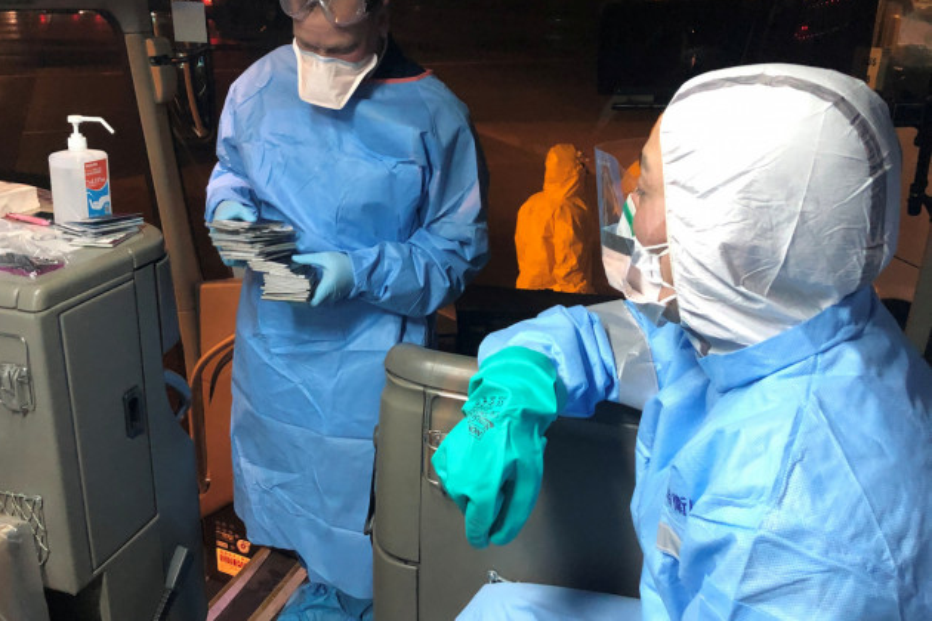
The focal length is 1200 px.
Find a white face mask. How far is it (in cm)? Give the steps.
Position in the image: (639, 272)
Edge pixels: (616, 224), (662, 321)
Size in pixels = √((662 − 616)² + (321 − 224)²) = 107 px
True size ≈ 12.4 cm
Distance from the camera = focal length × true size ÷ size in pixels = 1200 × 12.4 ÷ 107 = 139.1 cm
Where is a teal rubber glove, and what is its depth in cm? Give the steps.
Position in the image: (500, 444)
Edge pixels: (474, 546), (525, 348)
Size in pixels = √((525 − 474)² + (546 − 348)²) = 204 px
True size ≈ 24.2 cm
Distance from the camera = focal length × true size ÷ size in pixels = 1200 × 24.2 ÷ 204 = 142.4 cm
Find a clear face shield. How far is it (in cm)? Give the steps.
Position in the image: (622, 234)
Edge pixels: (607, 142), (654, 323)
Size in pixels = √((654 − 607)² + (323 − 142)²) = 187 px
True size ≈ 22.2 cm
Distance from the camera = focal length × true size ÷ size in pixels = 1200 × 22.2 ÷ 187 = 142.5 cm
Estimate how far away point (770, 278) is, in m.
1.221
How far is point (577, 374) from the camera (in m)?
1.462
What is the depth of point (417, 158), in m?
1.922
